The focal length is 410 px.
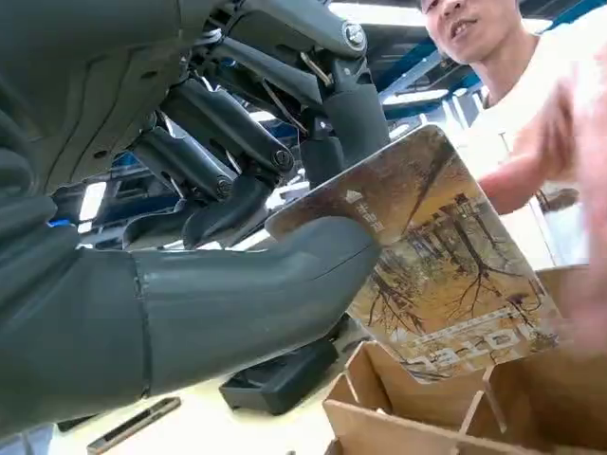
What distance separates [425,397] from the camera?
22.5 centimetres

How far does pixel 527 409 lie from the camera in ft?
0.576

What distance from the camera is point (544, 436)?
0.175m

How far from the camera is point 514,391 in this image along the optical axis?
174 mm

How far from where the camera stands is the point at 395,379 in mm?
242

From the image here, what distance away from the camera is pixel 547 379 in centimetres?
16.4
